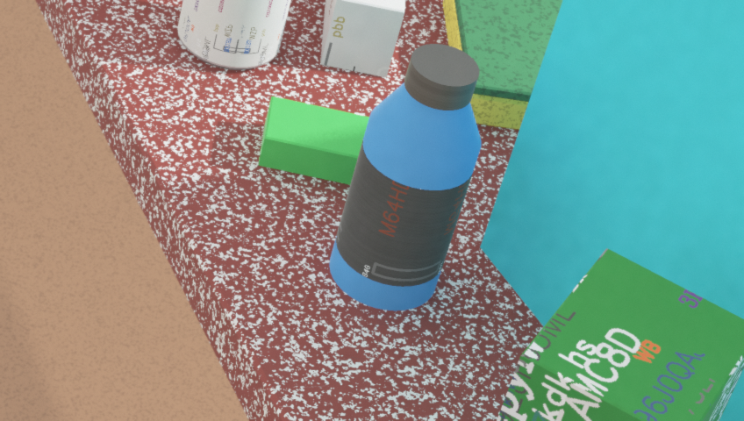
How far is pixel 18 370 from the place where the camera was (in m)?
2.025

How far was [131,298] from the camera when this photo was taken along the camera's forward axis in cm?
213.8

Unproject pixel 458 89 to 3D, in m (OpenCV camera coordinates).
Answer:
(0.036, -0.051, 0.882)

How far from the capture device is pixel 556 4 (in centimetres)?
112.9

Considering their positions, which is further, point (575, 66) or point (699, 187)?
point (575, 66)

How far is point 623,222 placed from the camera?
0.897 metres

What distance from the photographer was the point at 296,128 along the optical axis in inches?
39.57

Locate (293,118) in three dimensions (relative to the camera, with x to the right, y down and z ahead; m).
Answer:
(-0.038, -0.044, 1.010)

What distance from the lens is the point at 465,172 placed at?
0.907 meters

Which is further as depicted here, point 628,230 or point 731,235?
point 628,230

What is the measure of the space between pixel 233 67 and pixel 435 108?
196 millimetres

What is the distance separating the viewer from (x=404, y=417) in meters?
0.896

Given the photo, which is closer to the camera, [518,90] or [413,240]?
[413,240]

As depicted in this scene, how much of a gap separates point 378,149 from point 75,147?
144.2 centimetres

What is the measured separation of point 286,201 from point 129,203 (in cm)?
128.2

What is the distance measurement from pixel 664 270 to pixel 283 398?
17.0 centimetres

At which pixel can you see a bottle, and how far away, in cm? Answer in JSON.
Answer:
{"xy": [409, 183], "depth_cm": 90.1}

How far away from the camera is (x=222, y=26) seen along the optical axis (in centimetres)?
104.0
